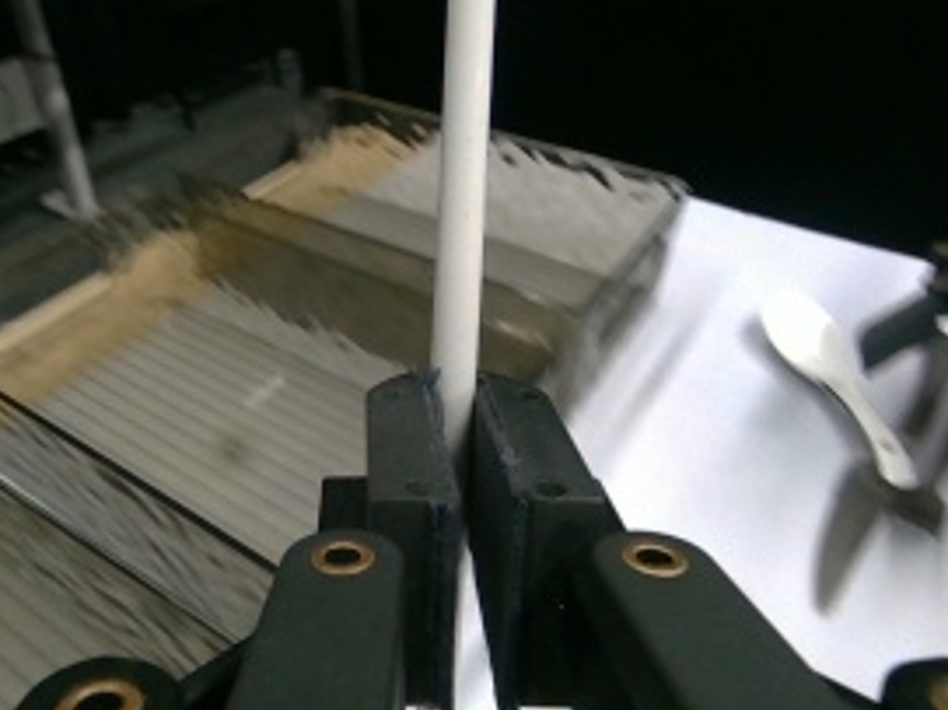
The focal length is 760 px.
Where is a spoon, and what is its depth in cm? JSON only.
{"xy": [802, 334], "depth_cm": 42.2}
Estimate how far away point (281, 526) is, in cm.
34.4
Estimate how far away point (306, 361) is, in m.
0.429
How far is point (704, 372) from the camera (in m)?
0.423
